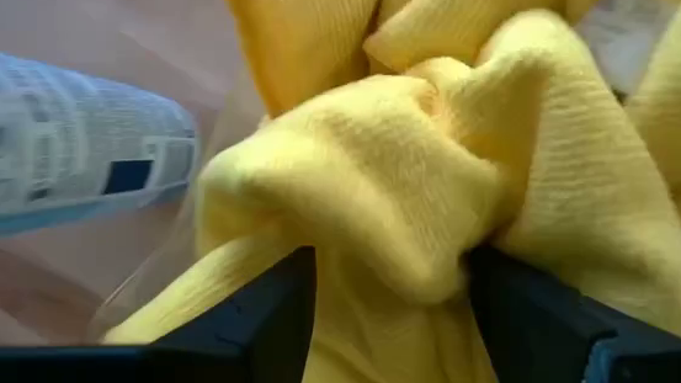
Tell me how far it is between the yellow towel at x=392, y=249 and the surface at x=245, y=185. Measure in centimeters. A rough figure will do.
4
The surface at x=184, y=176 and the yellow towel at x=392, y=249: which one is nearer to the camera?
yellow towel at x=392, y=249
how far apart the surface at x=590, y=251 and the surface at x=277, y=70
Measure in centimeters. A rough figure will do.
9
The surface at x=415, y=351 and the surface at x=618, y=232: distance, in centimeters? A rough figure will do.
6
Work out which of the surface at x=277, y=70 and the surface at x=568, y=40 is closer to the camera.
surface at x=568, y=40
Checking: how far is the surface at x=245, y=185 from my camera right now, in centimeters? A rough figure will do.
9
